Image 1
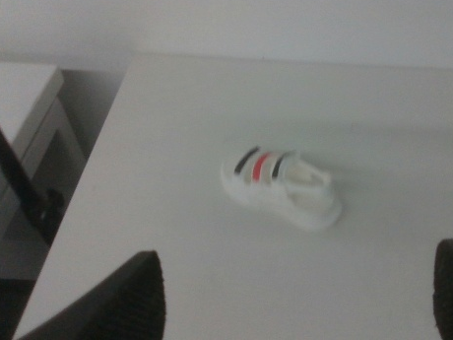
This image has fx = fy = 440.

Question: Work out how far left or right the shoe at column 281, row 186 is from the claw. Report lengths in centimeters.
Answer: left by 1.1

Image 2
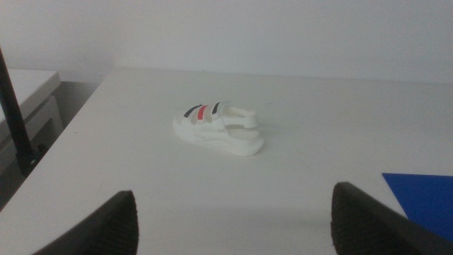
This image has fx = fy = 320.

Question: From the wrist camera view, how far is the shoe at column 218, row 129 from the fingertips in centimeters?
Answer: 28.0

